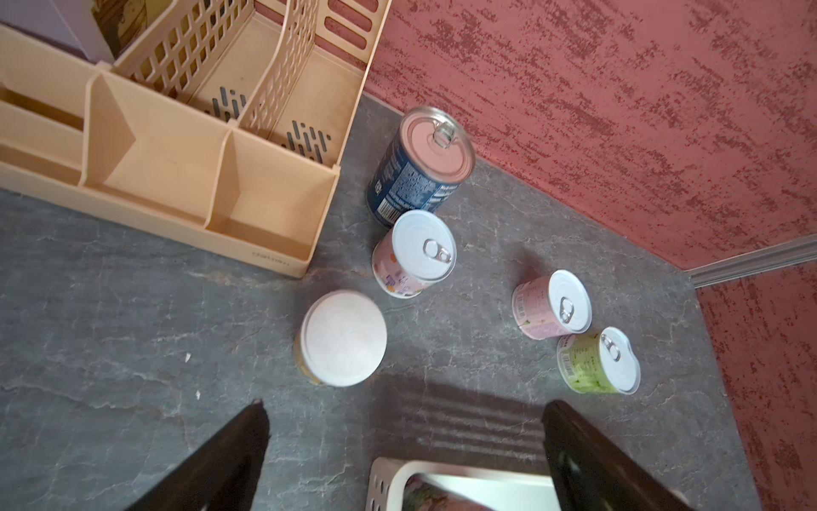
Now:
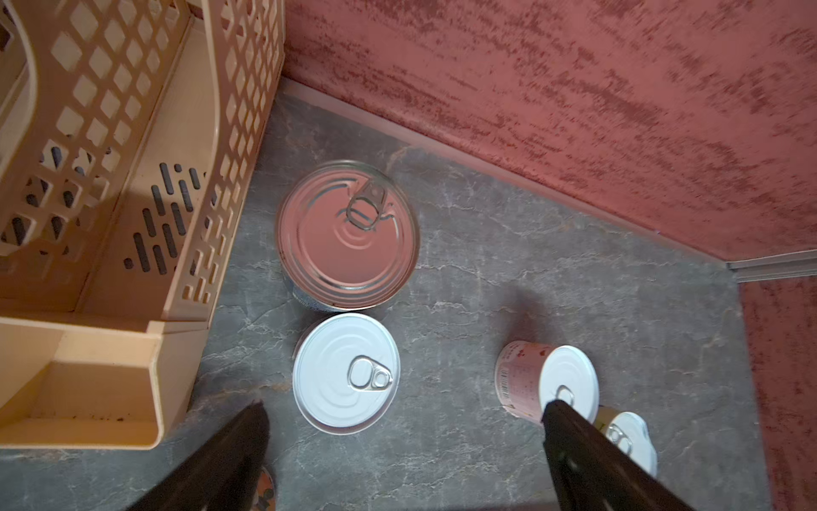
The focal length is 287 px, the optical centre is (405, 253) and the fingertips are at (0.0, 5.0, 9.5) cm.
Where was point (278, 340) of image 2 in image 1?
[362, 243]
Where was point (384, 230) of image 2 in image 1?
[453, 151]
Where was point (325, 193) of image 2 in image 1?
[422, 123]
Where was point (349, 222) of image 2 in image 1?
[434, 141]
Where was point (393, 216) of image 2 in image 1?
[458, 144]
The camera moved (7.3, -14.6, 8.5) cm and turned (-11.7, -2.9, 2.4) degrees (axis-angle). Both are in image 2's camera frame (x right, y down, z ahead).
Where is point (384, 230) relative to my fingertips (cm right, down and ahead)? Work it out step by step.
In image 1: (453, 151)
Lens distortion: small
Without the rotation = (453, 151) rotated by (11.7, 2.9, -2.4) degrees = (468, 75)
Shift in y = 75 − 230 = -155 px
Pixels from centre = 75 − 253 = -178 px
Depth = (focal length × move down − pixels from centre × move ahead) ÷ shift = (287 × (-14.6) − (-178) × 8.5) ÷ (-155) = (-4190.2 − (-1513)) ÷ (-155) = -2677.2 ÷ (-155) = 17.3 cm
Right of the camera = (x − centre x) × depth ÷ focal length = (384 − 405) × 17.3 ÷ 287 = -1.3 cm
Down from the camera = (y − centre y) × depth ÷ focal length = (230 − 253) × 17.3 ÷ 287 = -1.4 cm
Offset = (right, down, depth) − fingertips = (-1.3, -1.4, 17.3) − (0.0, 5.0, 9.5) = (-1.3, -6.4, 7.8) cm
Between the fingers? no
